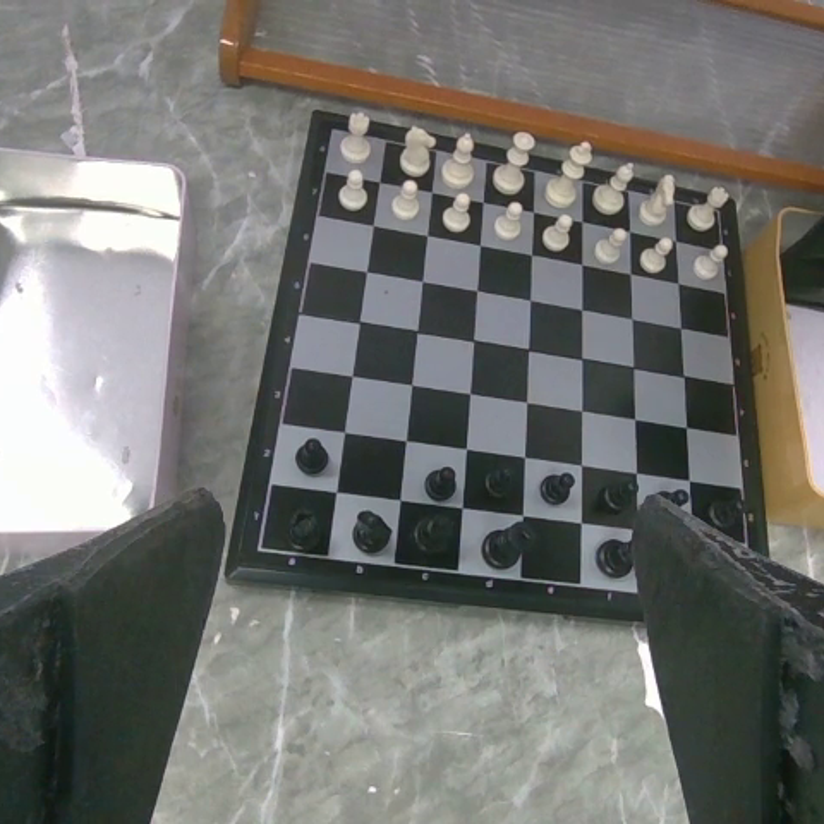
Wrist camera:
1. Which of the black pawn seen at (x=555, y=488) and the shiny metal tray seen at (x=19, y=438) is closer to the fingertips? Answer in JSON.
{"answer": "black pawn"}
2. How much approach distance remains between the fingertips and the board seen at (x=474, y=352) in centimetres? Answer in JSON.
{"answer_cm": 20.5}
3. How far is the board displaced sideways from the gripper fingers in centimetres? Answer in JSON. Use signs: + is right.
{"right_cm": 1.5}
